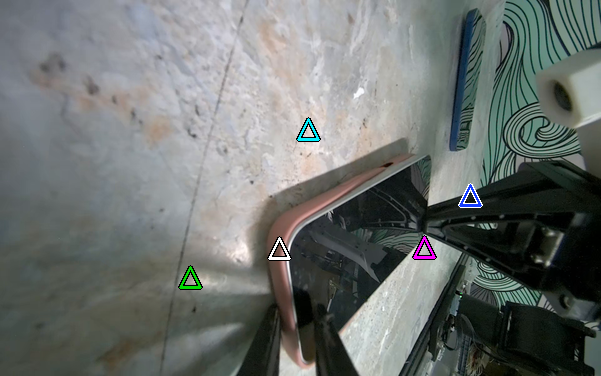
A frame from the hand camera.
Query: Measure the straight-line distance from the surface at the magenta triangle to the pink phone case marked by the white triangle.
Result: Approx. 237 mm
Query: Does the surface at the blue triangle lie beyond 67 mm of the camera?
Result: Yep
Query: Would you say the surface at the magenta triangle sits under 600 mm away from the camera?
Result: Yep
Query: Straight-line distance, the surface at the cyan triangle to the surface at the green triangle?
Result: Approx. 72 mm
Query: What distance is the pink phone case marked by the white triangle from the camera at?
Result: Approx. 79 mm
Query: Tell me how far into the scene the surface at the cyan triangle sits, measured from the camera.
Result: Approx. 97 mm
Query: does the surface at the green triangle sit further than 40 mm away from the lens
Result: Yep
